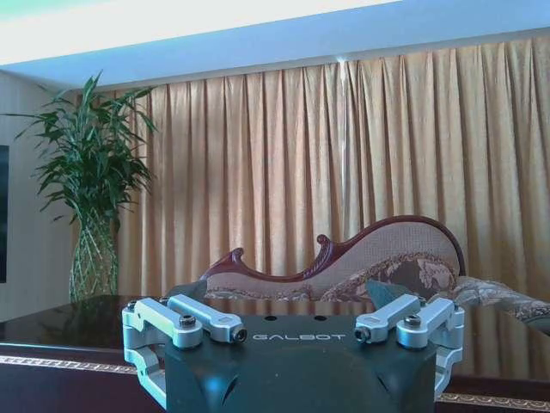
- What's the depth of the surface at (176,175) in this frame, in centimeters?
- around 298 cm
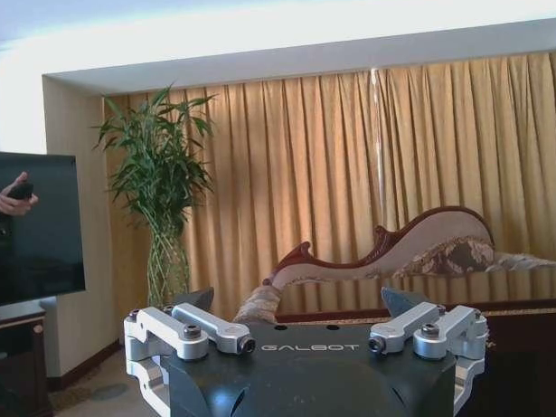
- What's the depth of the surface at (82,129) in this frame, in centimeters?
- around 302 cm
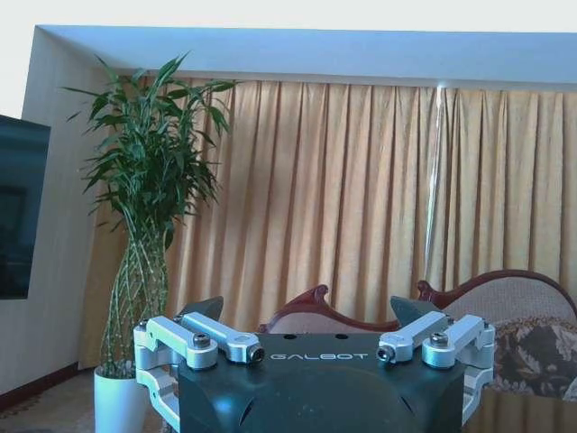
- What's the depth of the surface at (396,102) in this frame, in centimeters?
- around 261 cm
